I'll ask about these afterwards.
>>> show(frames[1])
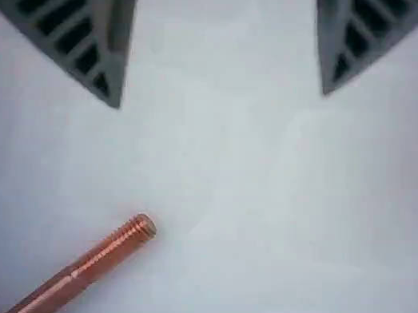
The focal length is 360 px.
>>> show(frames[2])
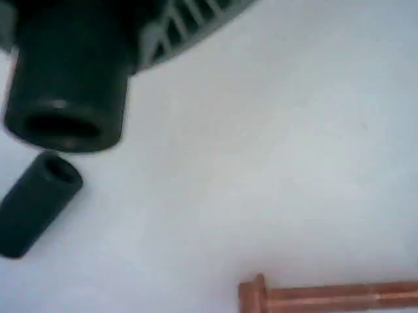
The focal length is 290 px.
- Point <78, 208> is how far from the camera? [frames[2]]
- The camera is 20.7 cm from point <78, 208>.
